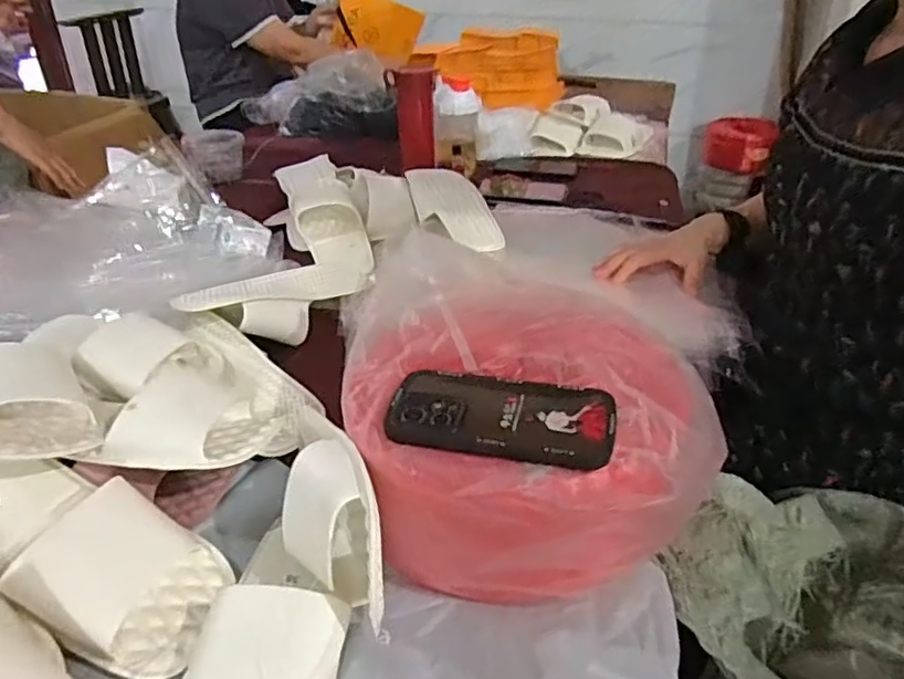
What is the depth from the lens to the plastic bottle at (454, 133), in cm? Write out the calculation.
Edge pixels: (459, 80), (451, 169)
True size across the line of sight ≈ 16.9 cm
Size in pixels = √((459 − 451)² + (169 − 80)²) = 89 px
Focal length ≈ 670 px
Depth = focal length × true size ÷ size in pixels = 670 × 16.9 ÷ 89 = 127.2 cm
